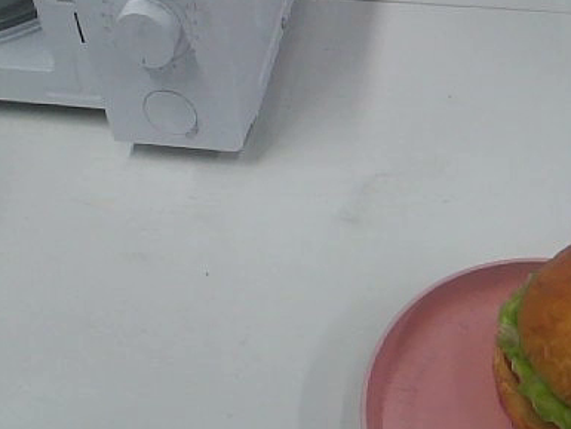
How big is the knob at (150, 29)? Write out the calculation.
True size: about 3.6 cm
Edges: (129, 54), (168, 9)
Size in the image = sqrt((168 - 129)^2 + (54 - 9)^2) = 60 px
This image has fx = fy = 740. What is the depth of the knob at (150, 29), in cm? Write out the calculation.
Distance = focal length * true size / size in the image = 740 * 3.6 / 60 = 44.4 cm
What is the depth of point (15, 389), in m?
0.41
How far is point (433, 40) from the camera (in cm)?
63.6
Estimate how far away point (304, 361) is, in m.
0.42
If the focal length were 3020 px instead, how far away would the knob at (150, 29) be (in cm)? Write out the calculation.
Distance = focal length * true size / size in the image = 3020 * 3.6 / 60 = 181.2 cm
